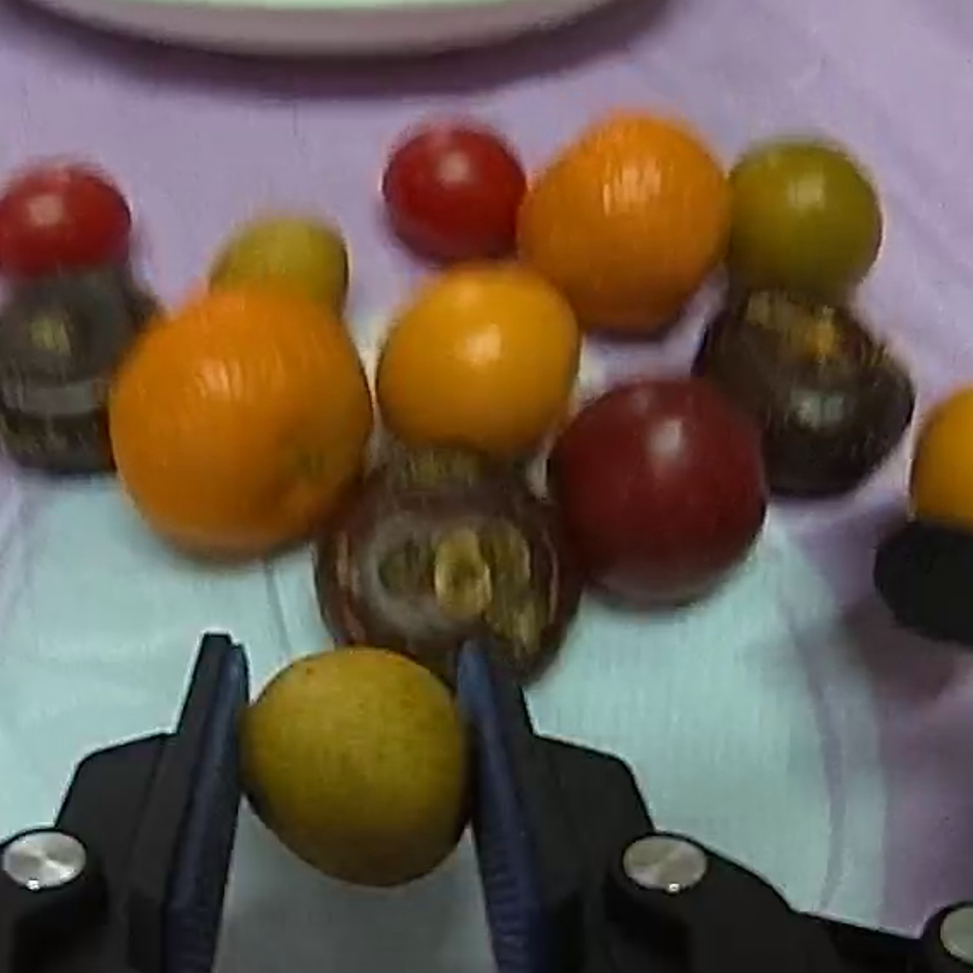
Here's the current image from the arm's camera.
If the photo were mistakenly rotated 180 degrees and then flipped top-to-bottom, which side of centre would the larger orange fruit at 238,410 be on, right or left?
Right
If this photo were cropped to just its left half, would most of the larger orange fruit at 238,410 survive the crop?
Yes
